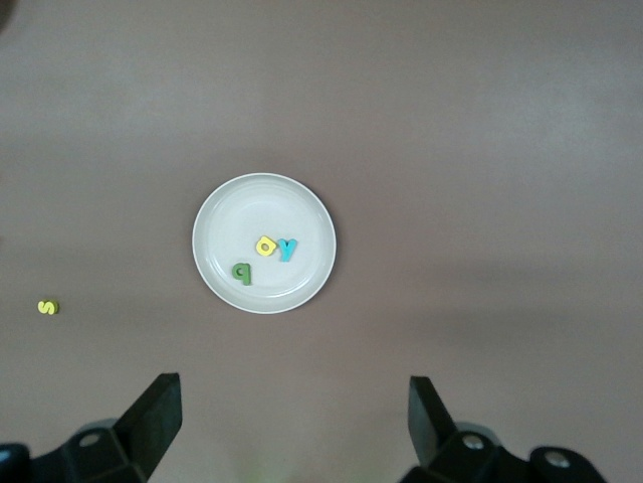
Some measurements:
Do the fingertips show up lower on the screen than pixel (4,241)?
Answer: yes
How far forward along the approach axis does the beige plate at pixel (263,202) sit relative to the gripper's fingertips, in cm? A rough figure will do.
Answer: 39 cm
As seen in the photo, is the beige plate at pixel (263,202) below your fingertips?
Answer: no
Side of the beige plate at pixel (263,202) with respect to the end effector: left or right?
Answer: left
